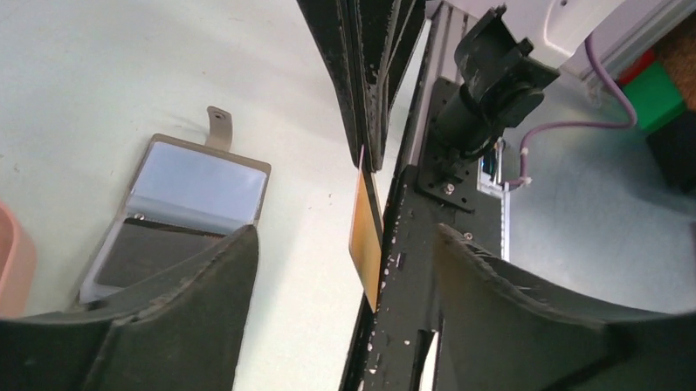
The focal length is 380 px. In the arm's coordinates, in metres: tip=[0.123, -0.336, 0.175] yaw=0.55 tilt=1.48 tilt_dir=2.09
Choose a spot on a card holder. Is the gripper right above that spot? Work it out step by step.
Card holder: at (193, 199)
Spot straight below the gripper: (274, 330)
Gap right in the picture ~ -0.077 m
Gap up in the picture ~ 0.093 m
Picture right, in the arm's axes = (cos(yaw), sin(yaw)) = (cos(0.55), sin(0.55)) = (0.853, 0.523)
Picture up, in the arm's axes = (-sin(yaw), cos(yaw)) = (-0.523, 0.853)
Move = gap right * picture right + gap up * picture up = -0.077 * (0.853, 0.523) + 0.093 * (-0.523, 0.853) = (-0.114, 0.039) m
Target = tip + move = (0.123, -0.336) + (-0.114, 0.039) = (0.009, -0.297) m
Length of the move = sqrt((-0.114)**2 + 0.039**2) = 0.120 m
Lined up (within 0.02 m)? 0.120 >= 0.02, so no
